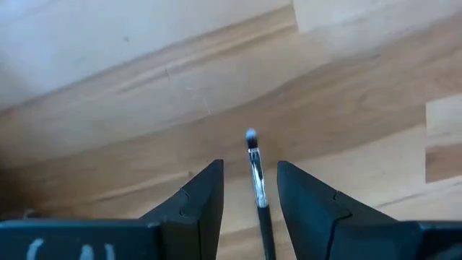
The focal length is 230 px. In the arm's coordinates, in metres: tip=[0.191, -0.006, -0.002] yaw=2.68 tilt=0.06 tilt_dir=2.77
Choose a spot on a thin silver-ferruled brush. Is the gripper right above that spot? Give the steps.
Thin silver-ferruled brush: pixel (257, 180)
Spot straight below the gripper: (253, 170)
Error right in the image ≈ 0.002 m
Error up in the image ≈ -0.006 m
Image right, in the arm's axes = (cos(yaw), sin(yaw)) = (cos(2.68), sin(2.68)) = (-0.895, 0.445)
Image up, in the arm's axes = (-sin(yaw), cos(yaw)) = (-0.445, -0.895)
Move = error right · image right + error up · image up = 0.002 · (-0.895, 0.445) + (-0.006) · (-0.445, -0.895) = (0.001, 0.006) m
New position = tip + move = (0.191, -0.006) + (0.001, 0.006) = (0.192, 0.000) m
Distance to move = √(0.001² + 0.006²) = 0.006 m
Lined up (within 0.02 m)? 0.006 < 0.02, so yes
